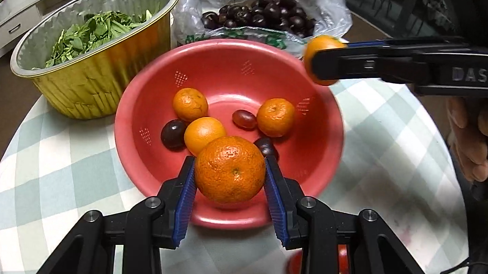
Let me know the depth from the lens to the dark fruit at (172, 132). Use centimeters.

I'd estimate 18.7 cm.

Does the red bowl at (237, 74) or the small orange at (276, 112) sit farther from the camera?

The red bowl is farther.

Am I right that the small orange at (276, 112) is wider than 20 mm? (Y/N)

Y

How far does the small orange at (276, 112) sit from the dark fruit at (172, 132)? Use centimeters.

Roughly 9.9 cm in a straight line.

